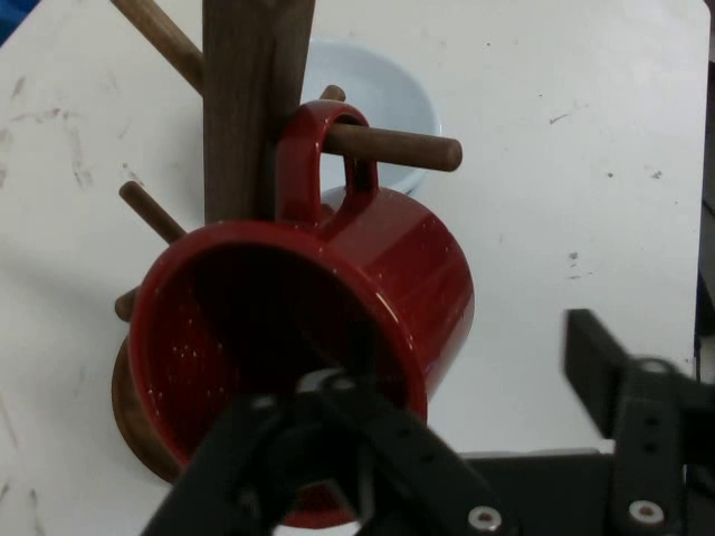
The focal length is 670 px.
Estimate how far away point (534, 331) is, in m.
0.52
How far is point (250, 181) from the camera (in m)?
0.22
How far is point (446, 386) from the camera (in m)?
0.48
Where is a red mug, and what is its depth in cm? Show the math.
Pixel: (219, 313)
Edge pixels: (150, 421), (430, 212)
Apparent size = √((430 − 150)² + (421 − 212)²) = 349 px
Physical size ≈ 11.9 cm
Distance from the camera = focal length × physical size ÷ apparent size = 670 × 11.9 ÷ 349 = 22.8 cm
